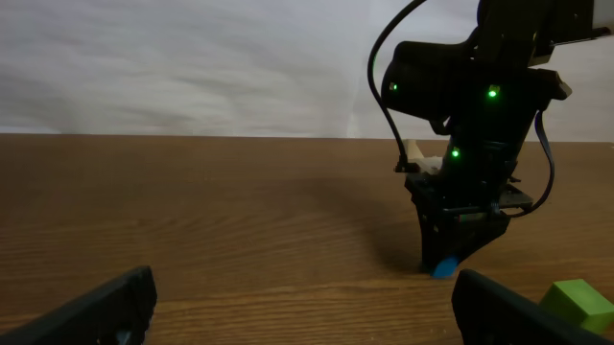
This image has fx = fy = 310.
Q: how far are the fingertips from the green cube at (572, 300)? 0.234m
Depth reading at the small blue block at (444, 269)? 0.342m
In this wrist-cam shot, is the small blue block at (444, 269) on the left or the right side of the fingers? Right
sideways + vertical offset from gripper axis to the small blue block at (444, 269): Right: 0.147m; down: 0.174m
